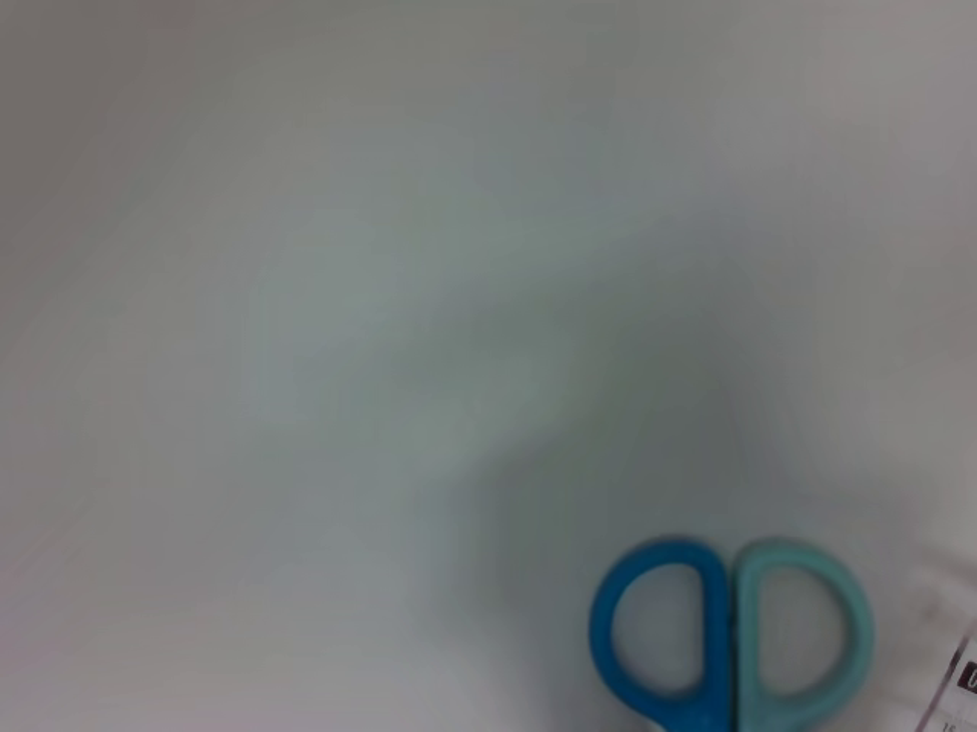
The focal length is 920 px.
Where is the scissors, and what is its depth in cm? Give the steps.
Location: (730, 659)
Opposite edges: (590, 635), (873, 635)
Apparent span = 873 − 590 = 283 px
True span ≈ 5.4 cm
Distance = focal length × true span ÷ apparent span = 920 × 5.4 ÷ 283 = 17.6 cm
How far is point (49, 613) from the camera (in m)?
0.19
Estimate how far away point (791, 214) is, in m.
0.18
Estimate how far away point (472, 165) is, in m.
0.18
